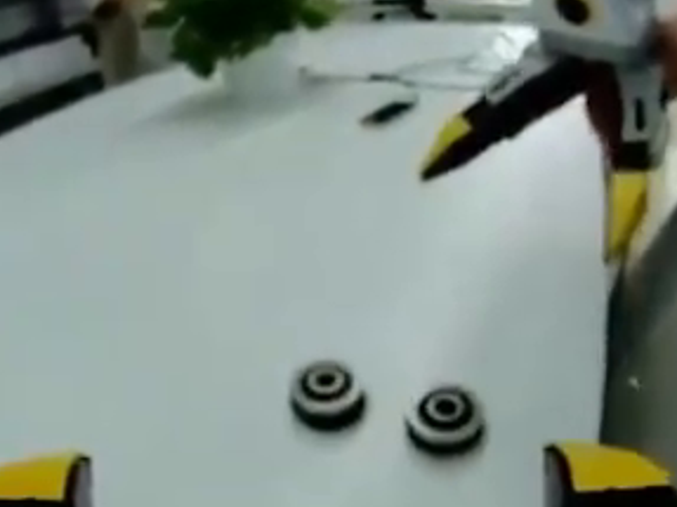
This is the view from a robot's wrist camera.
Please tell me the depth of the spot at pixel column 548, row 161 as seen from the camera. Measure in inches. Roughly 22.7 in.
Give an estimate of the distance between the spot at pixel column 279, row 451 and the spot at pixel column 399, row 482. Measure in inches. About 2.7 in apart.
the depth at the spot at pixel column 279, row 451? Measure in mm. The spot at pixel column 279, row 451 sits about 265 mm away.
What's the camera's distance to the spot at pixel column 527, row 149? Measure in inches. Close to 24.0 in.
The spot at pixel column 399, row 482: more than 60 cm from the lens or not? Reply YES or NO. NO
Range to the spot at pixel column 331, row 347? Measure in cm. Somewhere near 33.5 cm.
